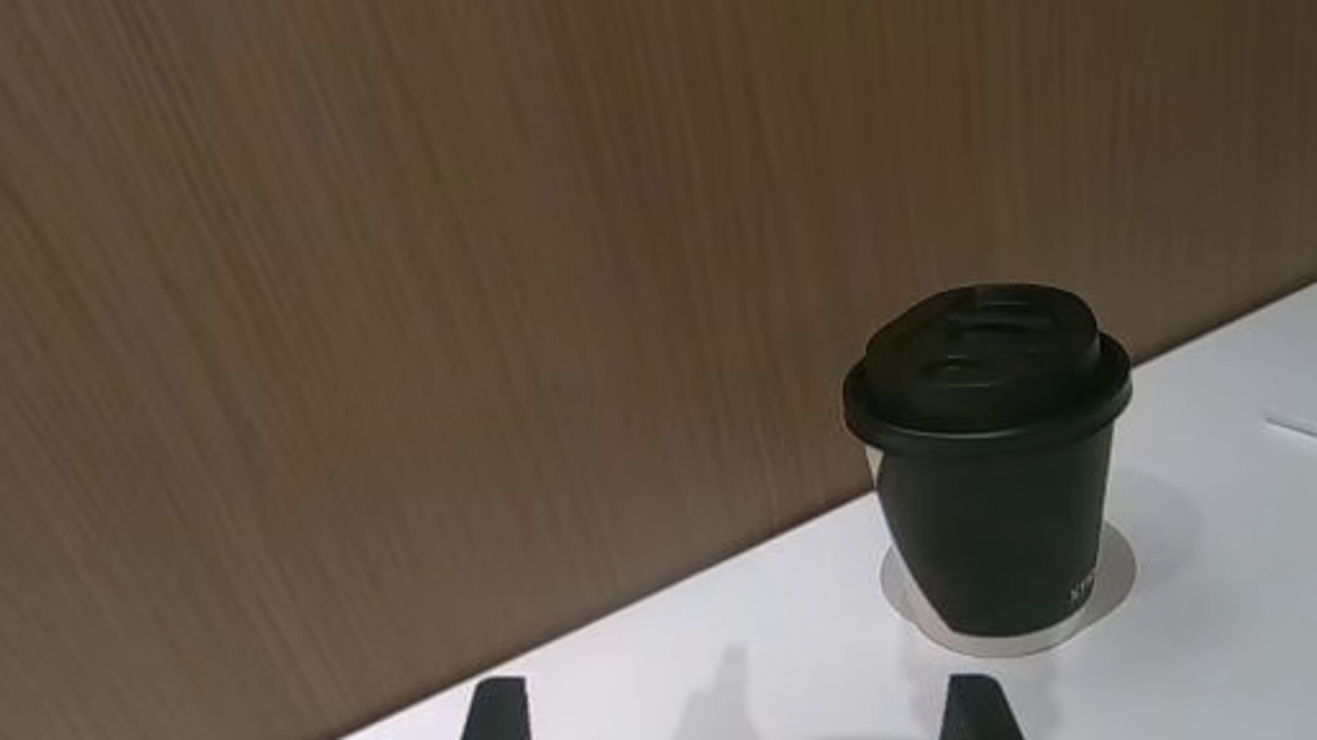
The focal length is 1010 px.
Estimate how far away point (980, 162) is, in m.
0.425
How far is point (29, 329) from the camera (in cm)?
29.5
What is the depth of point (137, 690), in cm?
34.9
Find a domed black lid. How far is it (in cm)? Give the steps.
Pixel: (990, 362)
Edges: (848, 376), (1127, 356)
Size in pixels = √((1127 - 848)² + (376 - 356)²) = 280 px
True size ≈ 8.4 cm
Distance = focal length × true size / size in pixels = 1010 × 8.4 / 280 = 30.3 cm
